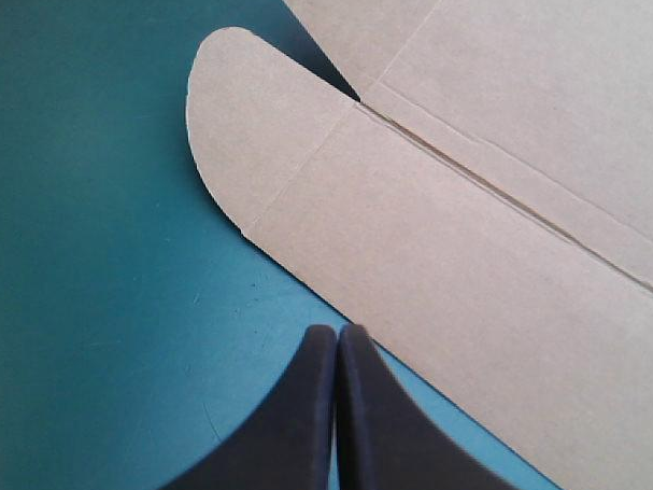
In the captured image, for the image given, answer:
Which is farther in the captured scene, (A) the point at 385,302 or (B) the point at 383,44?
(B) the point at 383,44

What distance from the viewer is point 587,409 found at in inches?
10.01

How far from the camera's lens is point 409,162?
0.312 meters

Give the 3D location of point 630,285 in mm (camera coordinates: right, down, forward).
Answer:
(161, 22, 284)

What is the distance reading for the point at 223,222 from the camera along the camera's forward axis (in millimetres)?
288

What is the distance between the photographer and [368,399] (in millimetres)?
88

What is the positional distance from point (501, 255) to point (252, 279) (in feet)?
0.440

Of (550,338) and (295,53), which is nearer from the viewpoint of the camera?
(550,338)

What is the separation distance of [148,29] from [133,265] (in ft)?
0.562

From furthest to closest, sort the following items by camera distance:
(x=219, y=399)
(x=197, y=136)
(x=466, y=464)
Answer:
(x=197, y=136) → (x=219, y=399) → (x=466, y=464)

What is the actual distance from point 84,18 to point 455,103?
24.9 cm

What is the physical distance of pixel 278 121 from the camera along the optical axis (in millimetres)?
321

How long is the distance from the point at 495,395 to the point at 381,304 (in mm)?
68

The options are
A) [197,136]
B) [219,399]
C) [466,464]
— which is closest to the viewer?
[466,464]

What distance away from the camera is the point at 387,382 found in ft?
0.306

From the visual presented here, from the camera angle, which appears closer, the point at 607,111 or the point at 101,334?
the point at 101,334

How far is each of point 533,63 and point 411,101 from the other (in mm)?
94

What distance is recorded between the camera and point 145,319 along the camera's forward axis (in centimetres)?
26.2

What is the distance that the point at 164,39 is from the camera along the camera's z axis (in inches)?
13.63

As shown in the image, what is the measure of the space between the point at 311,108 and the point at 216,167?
71 millimetres

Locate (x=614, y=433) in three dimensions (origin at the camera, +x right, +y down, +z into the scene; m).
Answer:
(0.133, 0.087, 0.250)

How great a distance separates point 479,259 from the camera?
0.286m

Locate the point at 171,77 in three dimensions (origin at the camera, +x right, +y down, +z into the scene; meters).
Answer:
(-0.097, -0.106, 0.333)
